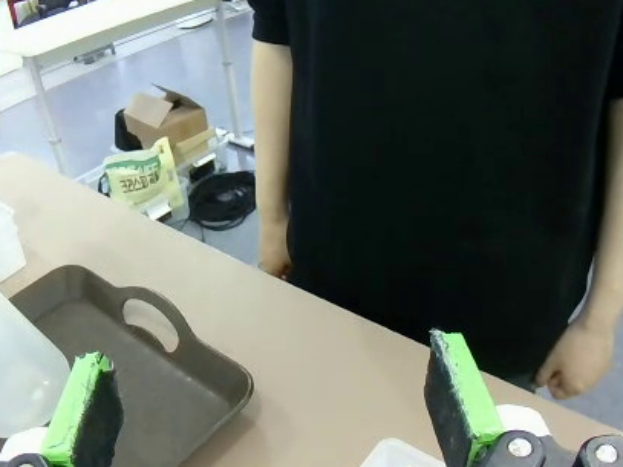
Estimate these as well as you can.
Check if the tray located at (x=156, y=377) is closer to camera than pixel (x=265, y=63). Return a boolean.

true

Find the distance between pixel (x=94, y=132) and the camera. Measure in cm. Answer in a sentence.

From the lens, pixel (x=94, y=132) is about 316.1 cm away.

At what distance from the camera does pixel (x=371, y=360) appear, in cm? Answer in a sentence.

The camera sees pixel (x=371, y=360) at a depth of 45.5 cm.

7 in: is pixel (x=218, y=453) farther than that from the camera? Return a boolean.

true

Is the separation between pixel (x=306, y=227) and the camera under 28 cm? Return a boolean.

false

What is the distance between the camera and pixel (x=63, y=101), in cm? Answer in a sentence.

The camera is separated from pixel (x=63, y=101) by 369.5 cm.

